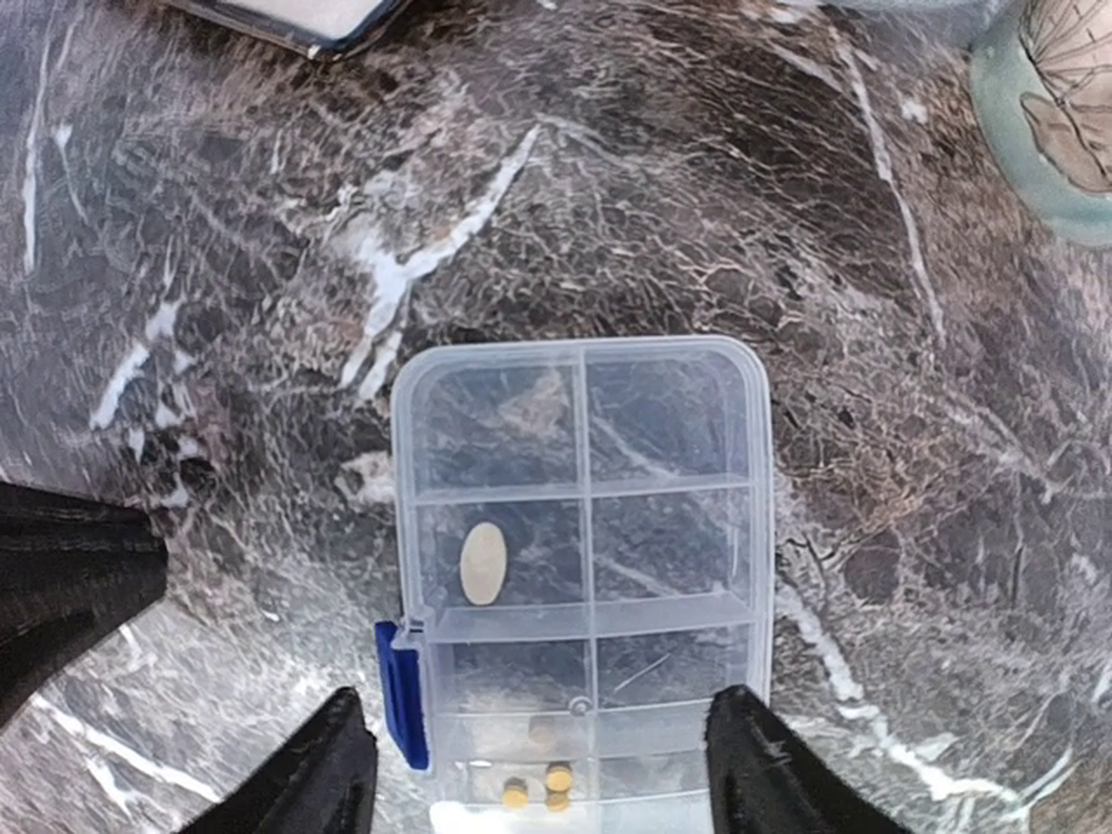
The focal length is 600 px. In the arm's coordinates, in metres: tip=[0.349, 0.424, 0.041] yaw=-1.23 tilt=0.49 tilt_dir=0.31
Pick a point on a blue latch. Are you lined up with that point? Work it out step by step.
Blue latch: pixel (400, 668)
Going straight down, the gripper lands at: (541, 670)
Error right in the image ≈ -0.025 m
Error up in the image ≈ 0.009 m
Image right, in the arm's axes = (cos(yaw), sin(yaw)) = (cos(-1.23), sin(-1.23)) = (0.334, -0.942)
Image up, in the arm's axes = (-sin(yaw), cos(yaw)) = (0.942, 0.334)
Move = error right × image right + error up × image up = -0.025 × (0.334, -0.942) + 0.009 × (0.942, 0.334) = (0.000, 0.027) m
Target = tip + move = (0.349, 0.424) + (0.000, 0.027) = (0.349, 0.451) m
Length of the move = √(0.000² + 0.027²) = 0.027 m
Lined up (within 0.02 m)? 0.027 ≥ 0.02, so no
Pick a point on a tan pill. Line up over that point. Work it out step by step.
Tan pill: pixel (483, 546)
Going straight down, the gripper lands at: (541, 670)
Error right in the image ≈ -0.011 m
Error up in the image ≈ 0.028 m
Image right, in the arm's axes = (cos(yaw), sin(yaw)) = (cos(-1.23), sin(-1.23)) = (0.334, -0.942)
Image up, in the arm's axes = (-sin(yaw), cos(yaw)) = (0.942, 0.334)
Move = error right × image right + error up × image up = -0.011 × (0.334, -0.942) + 0.028 × (0.942, 0.334) = (0.023, 0.020) m
Target = tip + move = (0.349, 0.424) + (0.023, 0.020) = (0.372, 0.444) m
Length of the move = √(0.023² + 0.020²) = 0.030 m
Lined up before moving (within 0.02 m)? 0.030 ≥ 0.02, so no
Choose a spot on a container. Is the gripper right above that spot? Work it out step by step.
Container: pixel (615, 456)
Going straight down, the gripper lands at: (541, 670)
Error right in the image ≈ 0.015 m
Error up in the image ≈ 0.046 m
Image right, in the arm's axes = (cos(yaw), sin(yaw)) = (cos(-1.23), sin(-1.23)) = (0.334, -0.942)
Image up, in the arm's axes = (-sin(yaw), cos(yaw)) = (0.942, 0.334)
Move = error right × image right + error up × image up = 0.015 × (0.334, -0.942) + 0.046 × (0.942, 0.334) = (0.048, 0.001) m
Target = tip + move = (0.349, 0.424) + (0.048, 0.001) = (0.397, 0.425) m
Length of the move = √(0.048² + 0.001²) = 0.048 m
Lined up (within 0.02 m)? 0.048 ≥ 0.02, so no
